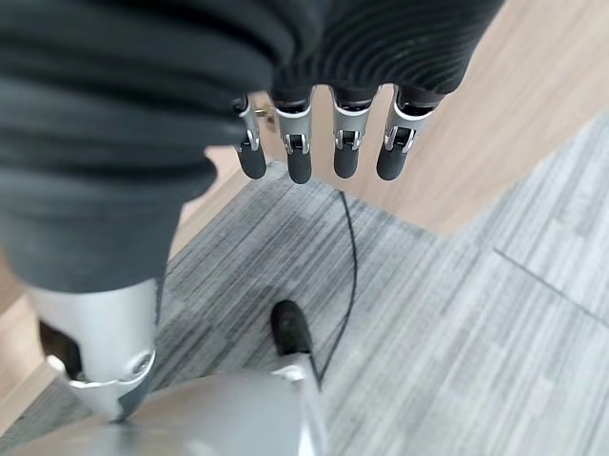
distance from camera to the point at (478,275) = 24.5 in
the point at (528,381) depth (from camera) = 22.2 in
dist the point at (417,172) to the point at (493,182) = 4.1 in
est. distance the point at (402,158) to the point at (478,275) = 23.1 in
